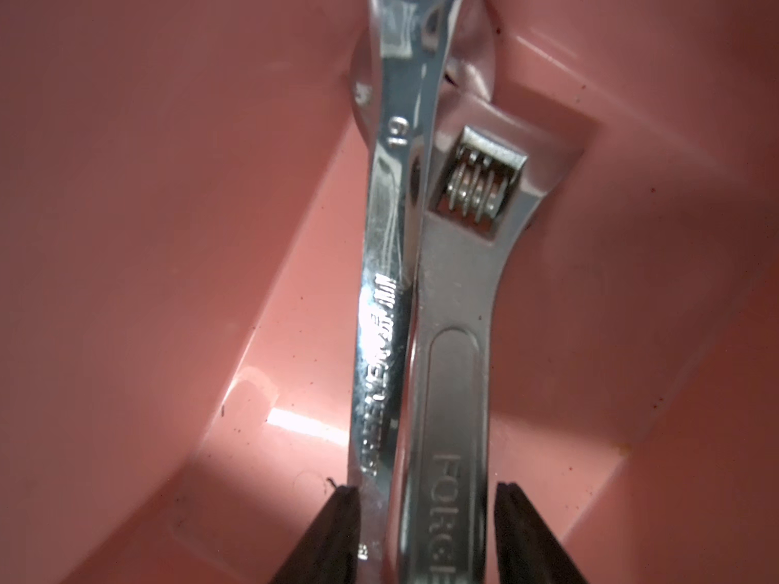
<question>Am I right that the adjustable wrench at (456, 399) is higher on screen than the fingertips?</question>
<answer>Yes.</answer>
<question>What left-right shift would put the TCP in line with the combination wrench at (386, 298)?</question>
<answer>1.1 centimetres left, roughly.</answer>
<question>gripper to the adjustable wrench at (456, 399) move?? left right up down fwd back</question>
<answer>Head 0.6 centimetres right, 2.9 centimetres up and 0.6 centimetres forward.</answer>
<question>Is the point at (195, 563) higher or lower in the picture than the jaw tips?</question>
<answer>In the picture, the point at (195, 563) appears lower than the jaw tips.</answer>
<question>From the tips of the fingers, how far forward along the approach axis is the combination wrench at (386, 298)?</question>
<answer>Close to 1.5 centimetres.</answer>
